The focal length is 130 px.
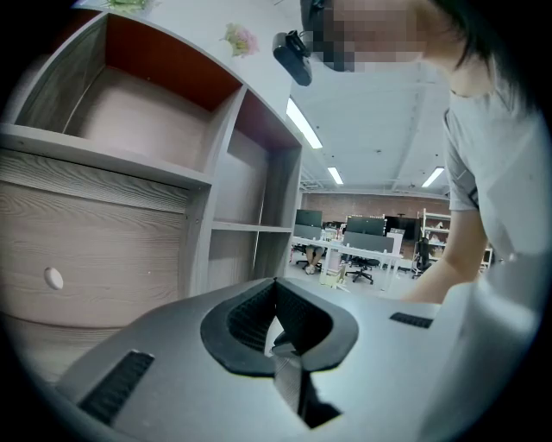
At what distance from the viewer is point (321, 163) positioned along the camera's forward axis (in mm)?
3249

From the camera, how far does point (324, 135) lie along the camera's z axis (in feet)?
7.481

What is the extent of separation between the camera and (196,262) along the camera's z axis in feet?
0.596

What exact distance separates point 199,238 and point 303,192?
5.041 meters

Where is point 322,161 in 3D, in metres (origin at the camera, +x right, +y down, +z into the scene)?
(1.254, -1.565, 3.175)

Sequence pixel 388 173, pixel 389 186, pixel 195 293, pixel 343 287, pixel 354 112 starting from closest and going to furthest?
pixel 195 293
pixel 354 112
pixel 343 287
pixel 388 173
pixel 389 186

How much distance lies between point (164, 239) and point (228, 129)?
25.1 centimetres

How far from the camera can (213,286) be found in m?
0.329

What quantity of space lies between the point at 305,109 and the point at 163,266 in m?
2.554

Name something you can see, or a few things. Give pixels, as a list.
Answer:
- round knob [54, 277]

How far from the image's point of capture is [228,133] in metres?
0.181

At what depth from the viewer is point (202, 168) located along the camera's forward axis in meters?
0.213

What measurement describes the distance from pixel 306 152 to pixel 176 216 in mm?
3370

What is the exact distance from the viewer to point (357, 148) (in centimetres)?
239.1

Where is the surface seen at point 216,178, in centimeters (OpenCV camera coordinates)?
(-8.7, -6.2, 17.9)

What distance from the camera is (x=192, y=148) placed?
247mm

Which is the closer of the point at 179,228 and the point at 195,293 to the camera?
the point at 195,293
